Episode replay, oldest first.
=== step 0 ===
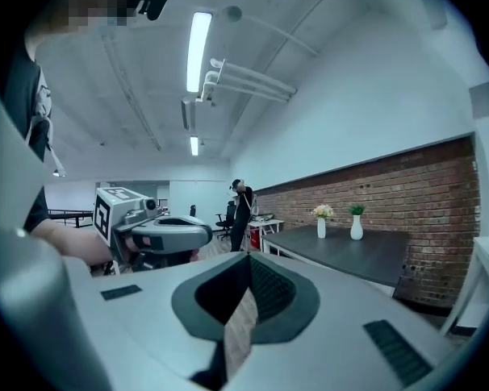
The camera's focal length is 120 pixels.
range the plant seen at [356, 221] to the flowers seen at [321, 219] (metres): 0.3
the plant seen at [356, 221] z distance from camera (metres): 0.8
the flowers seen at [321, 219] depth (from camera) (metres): 1.0
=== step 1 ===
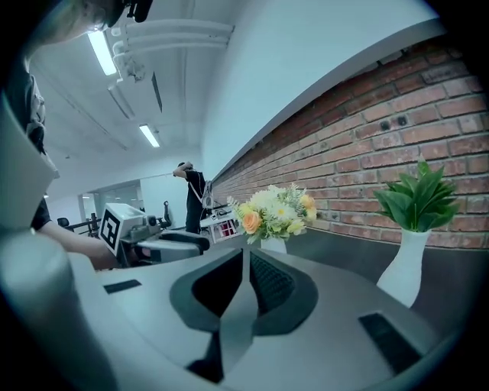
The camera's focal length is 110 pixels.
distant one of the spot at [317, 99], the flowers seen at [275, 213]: spot at [317, 99]
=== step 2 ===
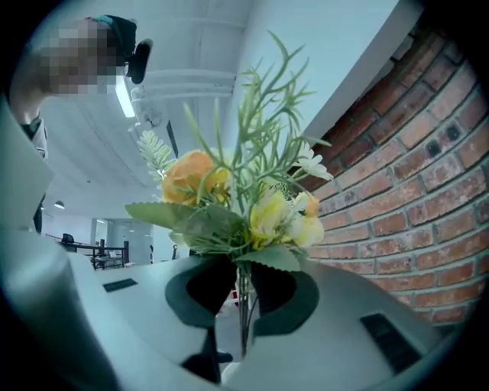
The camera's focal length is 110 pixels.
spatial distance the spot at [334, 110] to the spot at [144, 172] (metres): 4.7
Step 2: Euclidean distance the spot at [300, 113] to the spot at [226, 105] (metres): 1.8
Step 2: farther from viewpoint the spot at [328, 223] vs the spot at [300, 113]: spot at [328, 223]
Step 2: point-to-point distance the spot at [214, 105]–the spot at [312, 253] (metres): 2.2
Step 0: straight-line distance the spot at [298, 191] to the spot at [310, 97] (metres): 1.4
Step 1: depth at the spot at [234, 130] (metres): 1.1
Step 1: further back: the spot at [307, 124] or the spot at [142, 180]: spot at [142, 180]
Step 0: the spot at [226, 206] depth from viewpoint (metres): 4.8
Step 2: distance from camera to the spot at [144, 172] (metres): 3.2
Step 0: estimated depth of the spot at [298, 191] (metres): 1.8
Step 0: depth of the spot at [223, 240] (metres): 3.6
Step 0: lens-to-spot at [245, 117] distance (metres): 2.6
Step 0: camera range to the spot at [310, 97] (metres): 1.3
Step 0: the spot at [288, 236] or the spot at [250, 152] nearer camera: spot at [288, 236]
